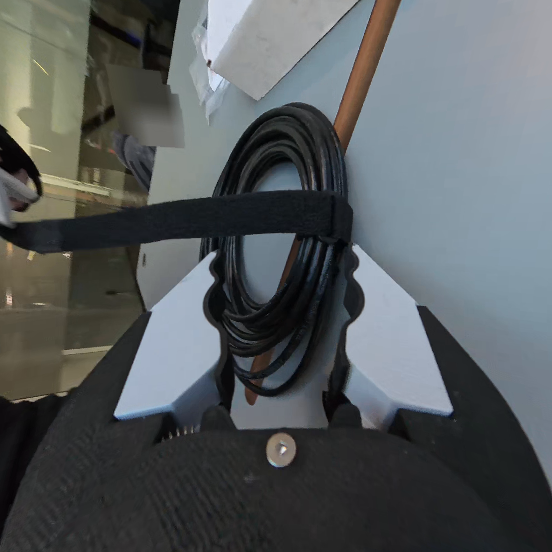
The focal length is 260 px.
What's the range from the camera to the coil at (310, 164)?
158 millimeters
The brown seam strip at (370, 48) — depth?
151 millimeters
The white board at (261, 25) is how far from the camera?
180 millimeters
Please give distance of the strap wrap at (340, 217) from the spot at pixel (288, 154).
82 millimeters
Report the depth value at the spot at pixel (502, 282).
95 millimeters
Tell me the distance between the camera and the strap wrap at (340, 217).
132 millimeters
